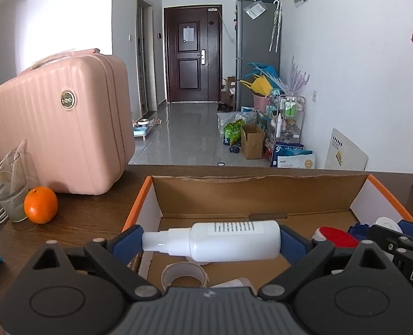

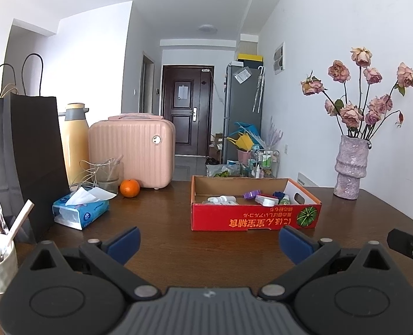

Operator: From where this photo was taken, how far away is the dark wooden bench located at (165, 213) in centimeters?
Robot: roughly 57.7cm
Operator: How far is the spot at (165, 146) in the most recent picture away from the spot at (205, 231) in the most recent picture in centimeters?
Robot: roughly 32.7cm
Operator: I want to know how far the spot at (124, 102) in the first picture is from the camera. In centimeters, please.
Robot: roughly 36.3cm
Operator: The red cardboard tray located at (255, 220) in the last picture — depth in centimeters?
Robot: roughly 49.4cm
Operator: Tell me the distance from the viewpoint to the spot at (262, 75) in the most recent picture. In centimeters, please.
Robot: roughly 304.5cm
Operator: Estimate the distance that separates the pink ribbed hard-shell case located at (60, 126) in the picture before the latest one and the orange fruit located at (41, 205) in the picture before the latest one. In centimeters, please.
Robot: roughly 12.7cm
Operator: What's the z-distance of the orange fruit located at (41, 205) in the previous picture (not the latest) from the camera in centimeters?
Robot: roughly 26.5cm
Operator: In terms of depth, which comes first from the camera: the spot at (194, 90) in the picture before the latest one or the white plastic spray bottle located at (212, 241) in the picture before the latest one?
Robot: the white plastic spray bottle located at (212, 241) in the picture before the latest one
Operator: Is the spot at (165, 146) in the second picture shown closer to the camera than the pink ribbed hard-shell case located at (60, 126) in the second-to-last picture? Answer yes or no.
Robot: no
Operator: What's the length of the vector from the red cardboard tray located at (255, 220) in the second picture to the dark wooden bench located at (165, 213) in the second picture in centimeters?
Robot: roughly 24.2cm
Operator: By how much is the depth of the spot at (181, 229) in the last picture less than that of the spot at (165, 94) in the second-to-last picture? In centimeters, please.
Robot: 398.2cm
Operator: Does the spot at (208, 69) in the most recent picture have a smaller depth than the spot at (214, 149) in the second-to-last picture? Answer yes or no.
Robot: no
